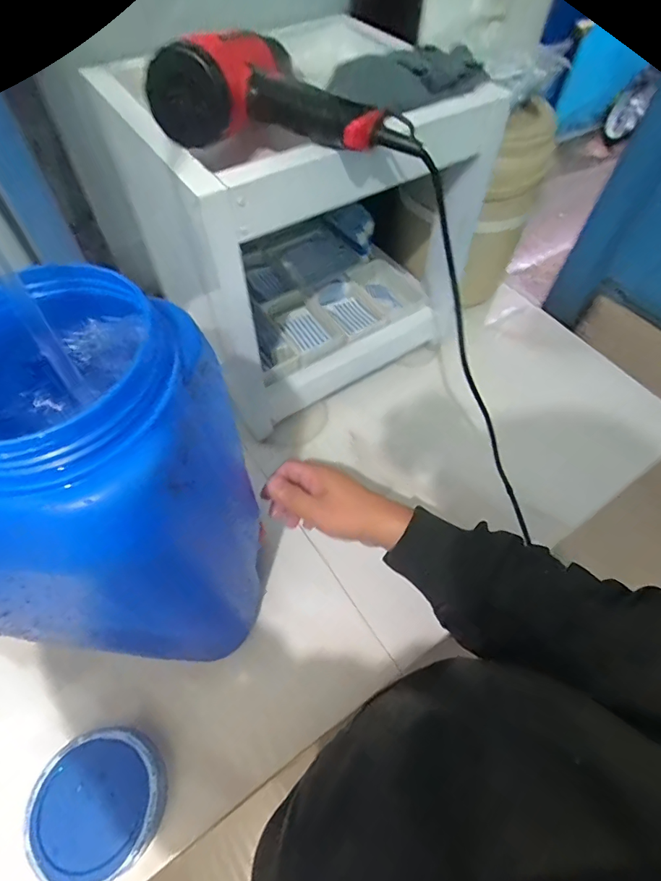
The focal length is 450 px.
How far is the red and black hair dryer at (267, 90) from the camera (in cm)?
40.5
